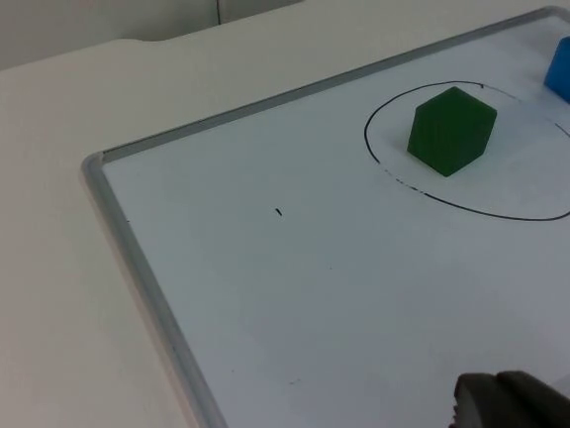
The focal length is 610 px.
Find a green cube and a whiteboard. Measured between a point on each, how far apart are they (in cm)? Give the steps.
Green cube: at (452, 128), depth ~ 51.9 cm
Whiteboard: at (325, 279), depth ~ 47.7 cm
Offset across the image ~ 17.0 cm
Depth offset = 51.9 - 47.7 = 4.2 cm
Distance = sqrt(offset across the image**2 + depth offset**2) = sqrt(17.0**2 + 4.2**2) = 17.5 cm
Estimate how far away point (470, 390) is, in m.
0.110
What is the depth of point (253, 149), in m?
0.583
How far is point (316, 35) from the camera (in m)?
0.715
